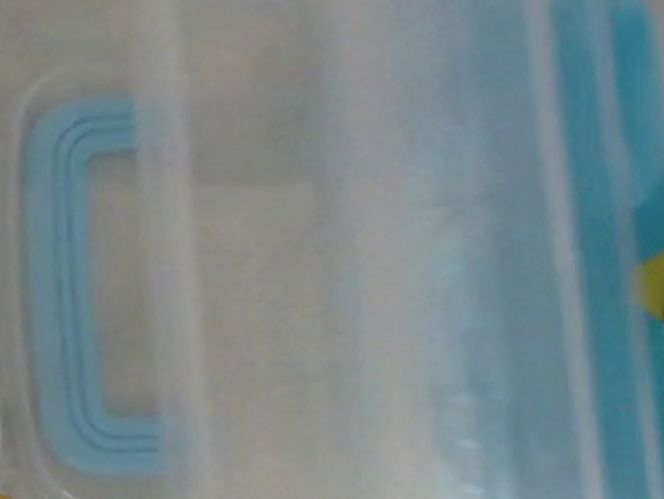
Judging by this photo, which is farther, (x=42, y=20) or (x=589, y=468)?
(x=42, y=20)

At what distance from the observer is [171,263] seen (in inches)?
11.19

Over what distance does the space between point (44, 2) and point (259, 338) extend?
0.141 m

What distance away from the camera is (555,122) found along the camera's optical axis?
0.233 m

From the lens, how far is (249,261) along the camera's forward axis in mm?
307

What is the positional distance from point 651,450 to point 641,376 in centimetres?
2.8

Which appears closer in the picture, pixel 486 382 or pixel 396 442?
pixel 396 442

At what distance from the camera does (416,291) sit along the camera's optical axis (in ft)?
0.629

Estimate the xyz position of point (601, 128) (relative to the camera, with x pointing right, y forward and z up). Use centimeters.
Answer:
(10.8, 30.2, 4.8)

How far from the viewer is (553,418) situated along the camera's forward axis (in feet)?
0.712

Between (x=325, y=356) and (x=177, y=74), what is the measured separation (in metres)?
0.125

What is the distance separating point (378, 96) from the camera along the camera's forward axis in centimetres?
19.6

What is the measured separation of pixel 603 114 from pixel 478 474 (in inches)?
6.55

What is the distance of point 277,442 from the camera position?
30.5cm

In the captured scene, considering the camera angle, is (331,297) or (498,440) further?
(331,297)

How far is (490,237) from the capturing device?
0.222 m

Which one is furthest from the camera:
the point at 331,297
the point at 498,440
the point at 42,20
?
the point at 331,297

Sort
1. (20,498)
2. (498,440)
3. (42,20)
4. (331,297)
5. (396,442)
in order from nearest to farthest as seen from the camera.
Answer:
(396,442), (498,440), (20,498), (42,20), (331,297)

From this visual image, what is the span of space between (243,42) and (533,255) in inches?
6.20

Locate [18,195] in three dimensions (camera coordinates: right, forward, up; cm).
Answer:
(-9.9, 26.0, 1.7)

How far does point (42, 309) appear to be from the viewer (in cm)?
25.9

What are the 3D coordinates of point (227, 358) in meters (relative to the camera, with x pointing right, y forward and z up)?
(-0.038, 0.296, -0.041)

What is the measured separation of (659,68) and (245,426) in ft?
0.877
